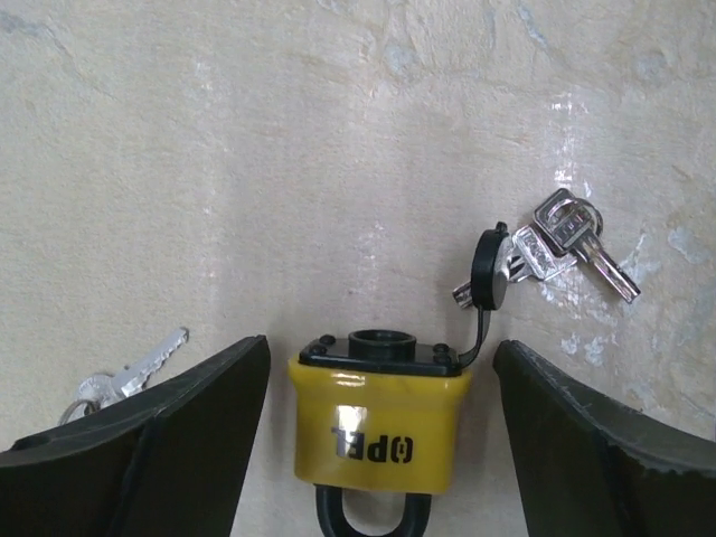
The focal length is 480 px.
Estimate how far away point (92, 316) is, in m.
0.157
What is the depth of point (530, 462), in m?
0.114
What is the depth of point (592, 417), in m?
0.088
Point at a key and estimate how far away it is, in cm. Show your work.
Pixel: (570, 218)
Endpoints: (550, 205), (639, 294)
Size in the image = sqrt((639 - 550)^2 + (294 - 205)^2) = 126 px
True size ≈ 3.9 cm
Depth = focal length * true size / size in the image = 480 * 3.9 / 126 = 14.9 cm
